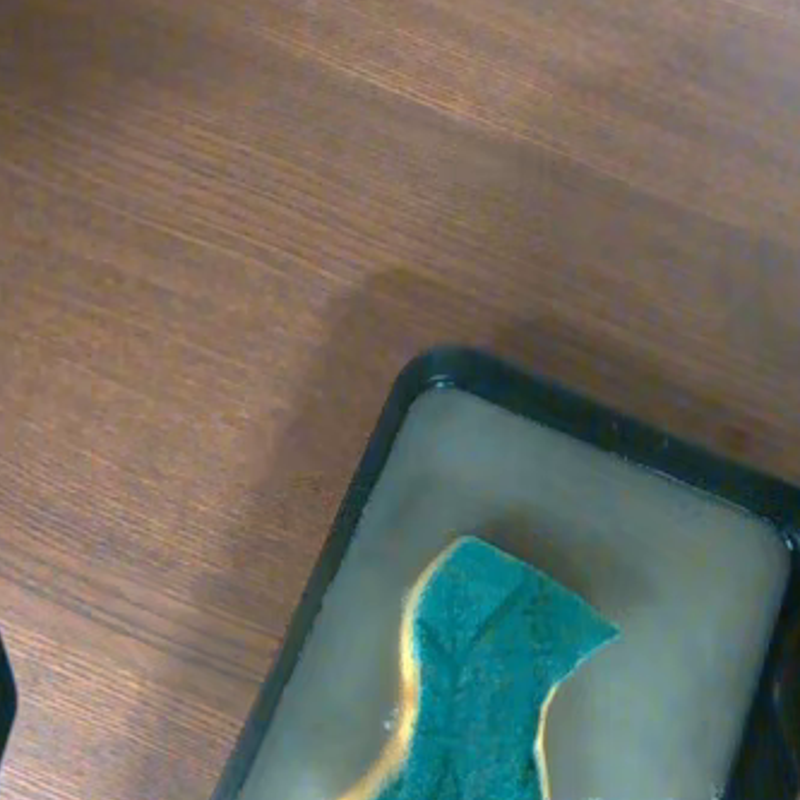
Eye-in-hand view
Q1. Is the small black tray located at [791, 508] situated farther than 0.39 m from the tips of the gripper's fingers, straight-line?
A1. Nope.

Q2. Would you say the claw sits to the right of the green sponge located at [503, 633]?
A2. Nope.

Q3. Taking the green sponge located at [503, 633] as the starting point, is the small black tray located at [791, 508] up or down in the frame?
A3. Up.

